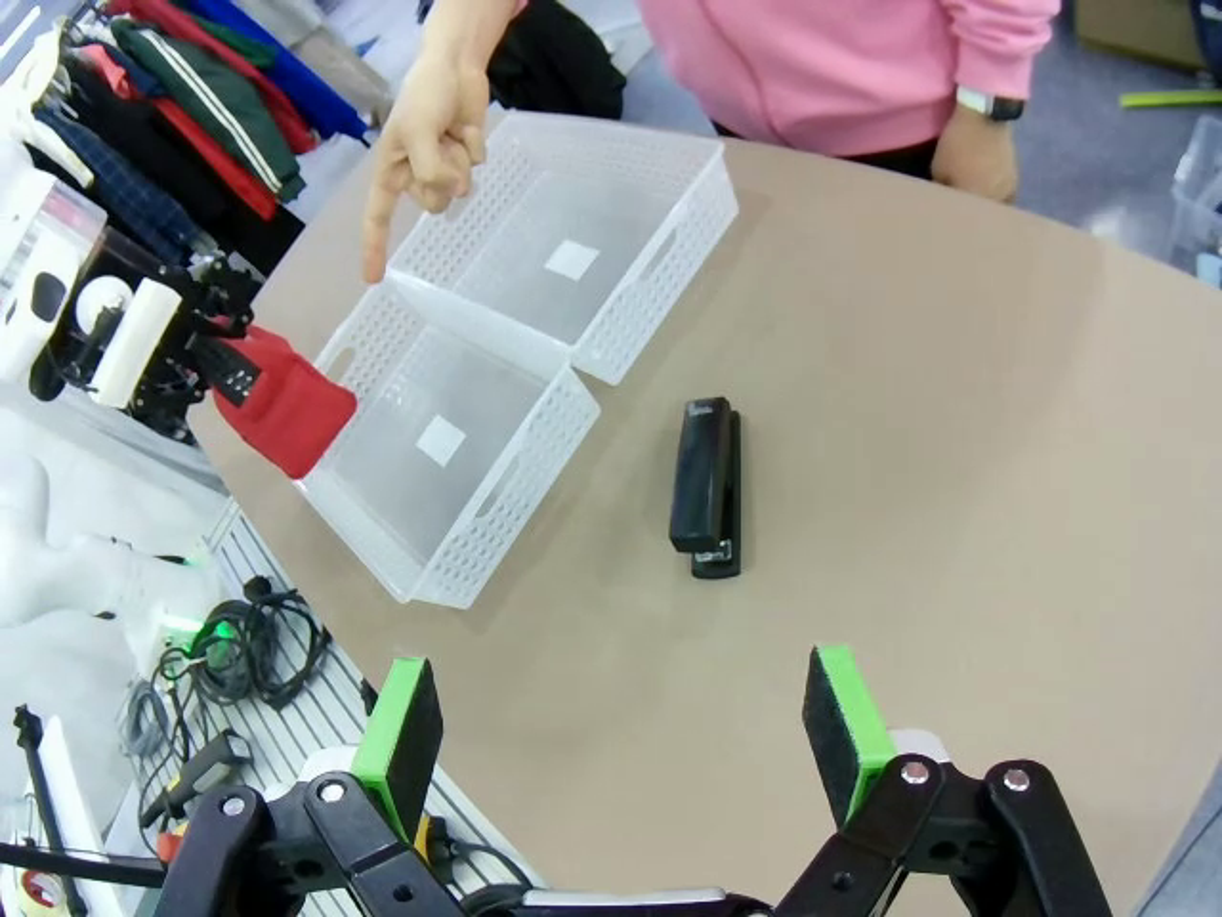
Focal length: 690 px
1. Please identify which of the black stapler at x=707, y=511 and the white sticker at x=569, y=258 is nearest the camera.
black stapler
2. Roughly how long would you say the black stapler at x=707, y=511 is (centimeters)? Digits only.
11.8
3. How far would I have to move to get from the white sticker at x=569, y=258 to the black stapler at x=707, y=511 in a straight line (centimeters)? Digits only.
33.0
